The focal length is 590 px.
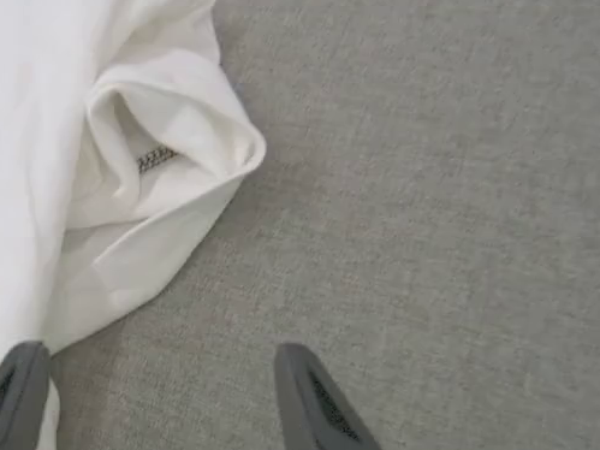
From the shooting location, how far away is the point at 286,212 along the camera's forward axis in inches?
8.42

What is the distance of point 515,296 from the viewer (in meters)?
0.191

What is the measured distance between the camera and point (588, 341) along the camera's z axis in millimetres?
182

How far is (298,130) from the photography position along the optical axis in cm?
23.0

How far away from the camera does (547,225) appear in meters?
0.200

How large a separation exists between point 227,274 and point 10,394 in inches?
4.77

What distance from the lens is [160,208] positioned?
199mm

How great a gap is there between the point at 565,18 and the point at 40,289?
20.3 cm

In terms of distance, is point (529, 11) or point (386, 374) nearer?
point (386, 374)

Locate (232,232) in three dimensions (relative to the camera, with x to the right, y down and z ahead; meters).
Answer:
(-0.024, 0.003, 0.213)

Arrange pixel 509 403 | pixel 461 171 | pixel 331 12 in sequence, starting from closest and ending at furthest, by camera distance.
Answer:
pixel 509 403 → pixel 461 171 → pixel 331 12

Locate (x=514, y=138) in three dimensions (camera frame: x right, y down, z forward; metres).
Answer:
(0.067, -0.026, 0.218)

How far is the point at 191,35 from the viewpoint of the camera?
232 mm

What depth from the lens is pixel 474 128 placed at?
0.727 ft

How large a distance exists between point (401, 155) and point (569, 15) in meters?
0.080

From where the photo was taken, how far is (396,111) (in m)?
0.229

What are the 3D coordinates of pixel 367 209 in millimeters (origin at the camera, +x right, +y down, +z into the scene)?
(21, -4, 210)

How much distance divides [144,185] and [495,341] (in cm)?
12.0

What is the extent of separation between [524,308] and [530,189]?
4.0cm

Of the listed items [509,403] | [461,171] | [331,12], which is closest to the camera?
[509,403]

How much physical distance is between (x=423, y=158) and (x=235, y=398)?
10.2 centimetres

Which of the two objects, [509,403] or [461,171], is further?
[461,171]
